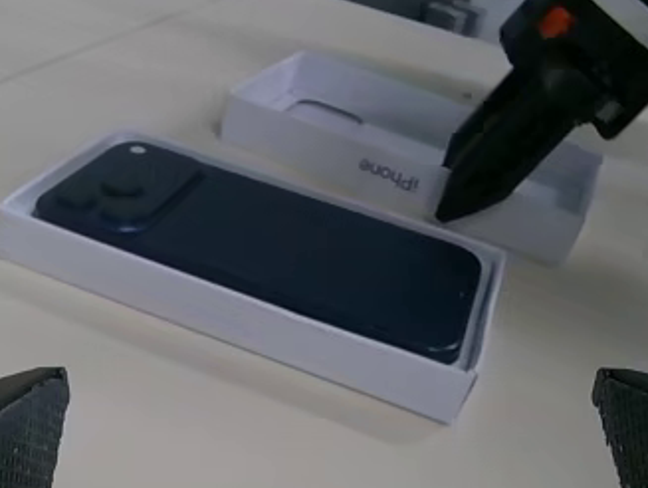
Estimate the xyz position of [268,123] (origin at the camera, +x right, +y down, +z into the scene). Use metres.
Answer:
(-0.028, -0.059, 0.399)

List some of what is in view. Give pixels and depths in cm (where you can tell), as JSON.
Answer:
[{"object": "upturned white lid", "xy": [383, 163], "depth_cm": 38.1}, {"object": "shallow white box", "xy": [191, 294], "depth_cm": 25.5}, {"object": "dark blue phone", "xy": [256, 239]}]

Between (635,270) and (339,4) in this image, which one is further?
(339,4)

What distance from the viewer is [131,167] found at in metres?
0.307

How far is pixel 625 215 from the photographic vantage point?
1.424 feet

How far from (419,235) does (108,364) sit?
0.444 feet

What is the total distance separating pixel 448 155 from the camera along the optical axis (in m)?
0.375

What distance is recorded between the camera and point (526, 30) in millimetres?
337

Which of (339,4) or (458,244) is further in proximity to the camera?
(339,4)

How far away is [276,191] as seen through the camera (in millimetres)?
317

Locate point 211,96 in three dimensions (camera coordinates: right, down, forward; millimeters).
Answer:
(-64, -83, 447)

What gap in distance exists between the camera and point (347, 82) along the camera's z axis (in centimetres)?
46.7

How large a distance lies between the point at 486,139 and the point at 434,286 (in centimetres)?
9.5

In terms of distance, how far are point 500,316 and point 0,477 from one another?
10.42 inches

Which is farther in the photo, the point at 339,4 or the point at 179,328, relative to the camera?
the point at 339,4

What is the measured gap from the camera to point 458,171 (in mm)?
360

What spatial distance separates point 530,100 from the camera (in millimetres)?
335

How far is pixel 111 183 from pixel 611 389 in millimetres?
227
